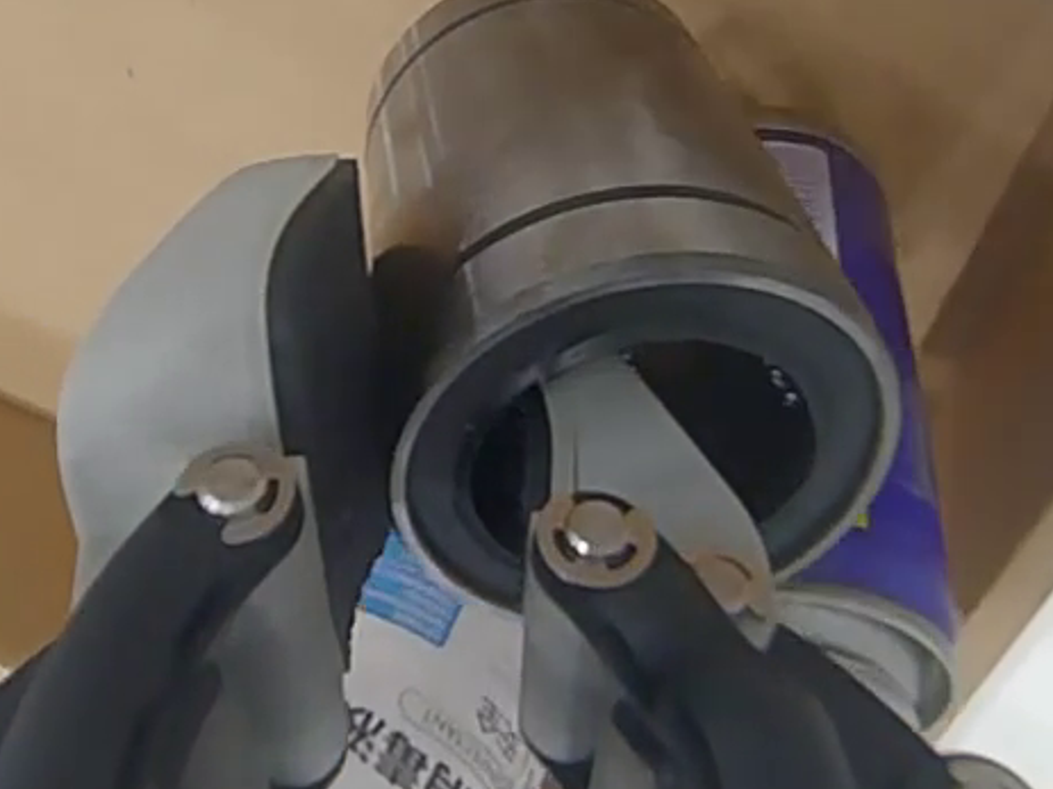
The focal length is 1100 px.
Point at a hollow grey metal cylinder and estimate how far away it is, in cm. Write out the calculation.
Pixel: (565, 183)
Edges: (383, 303), (826, 250)
Size in pixels = sqrt((826 - 383)^2 + (303 - 250)^2) = 446 px
Real size: about 4.7 cm
Distance = focal length * real size / size in pixels = 1100 * 4.7 / 446 = 11.6 cm
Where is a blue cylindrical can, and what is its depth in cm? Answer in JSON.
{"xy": [867, 601], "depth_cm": 12.6}
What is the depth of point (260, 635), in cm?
9.1
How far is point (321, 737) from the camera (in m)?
0.103
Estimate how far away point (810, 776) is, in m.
0.072
